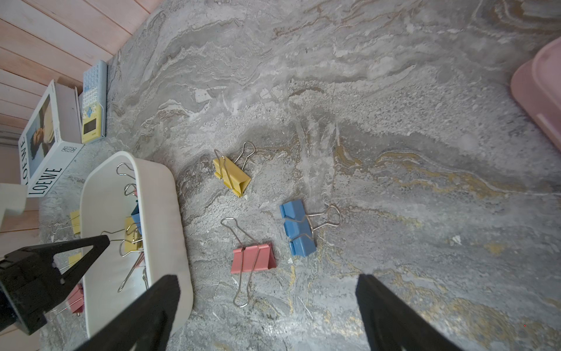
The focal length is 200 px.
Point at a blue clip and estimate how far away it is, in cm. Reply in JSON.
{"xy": [297, 224], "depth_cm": 19.5}
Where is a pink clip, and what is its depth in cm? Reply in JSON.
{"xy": [266, 262], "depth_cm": 21.4}
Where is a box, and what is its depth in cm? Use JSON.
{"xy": [49, 144], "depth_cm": 47.1}
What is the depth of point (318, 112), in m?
0.213
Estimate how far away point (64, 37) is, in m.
0.418
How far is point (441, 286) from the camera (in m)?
0.157
